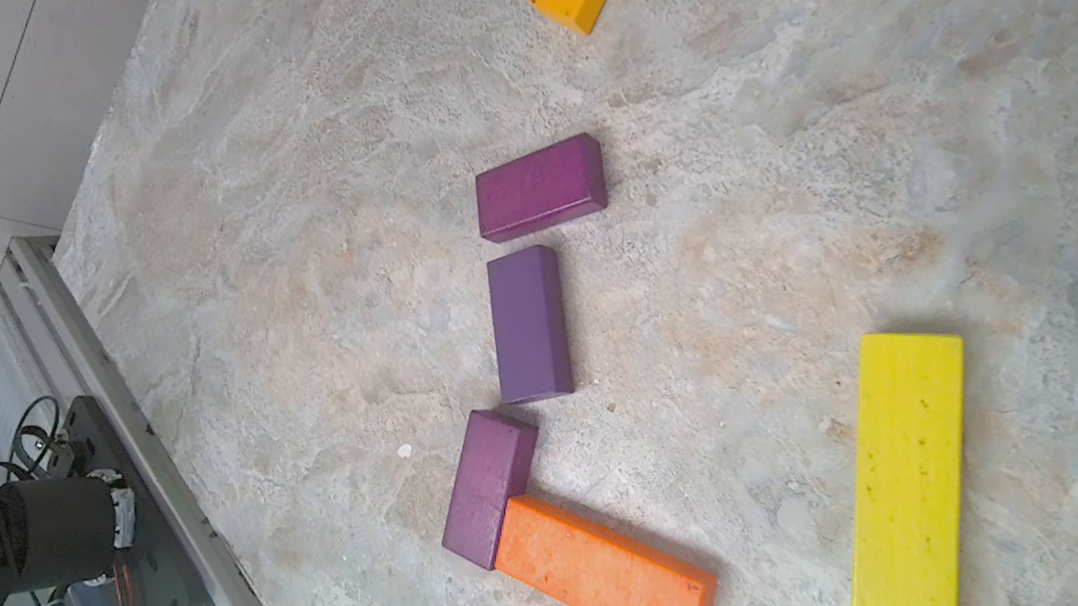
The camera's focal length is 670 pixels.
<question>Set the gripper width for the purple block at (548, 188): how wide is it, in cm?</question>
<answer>3.2cm</answer>
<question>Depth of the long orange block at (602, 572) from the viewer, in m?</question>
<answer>0.263m</answer>
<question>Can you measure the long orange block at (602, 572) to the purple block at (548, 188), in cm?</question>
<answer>15.1cm</answer>
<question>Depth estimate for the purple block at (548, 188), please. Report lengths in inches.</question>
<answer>11.8in</answer>
